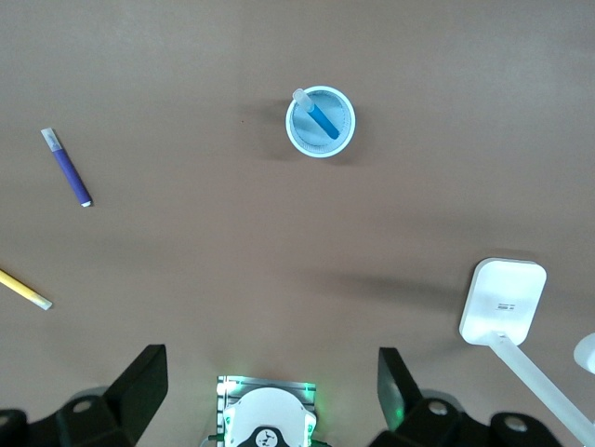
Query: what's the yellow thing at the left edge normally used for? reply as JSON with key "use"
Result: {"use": "drawing or colouring"}
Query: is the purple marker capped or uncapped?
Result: capped
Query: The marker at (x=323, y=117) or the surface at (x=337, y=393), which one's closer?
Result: The marker at (x=323, y=117).
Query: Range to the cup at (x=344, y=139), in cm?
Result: Around 48.3 cm.
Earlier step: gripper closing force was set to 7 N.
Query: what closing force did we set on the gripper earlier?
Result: 7 N
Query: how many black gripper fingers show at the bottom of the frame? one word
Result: two
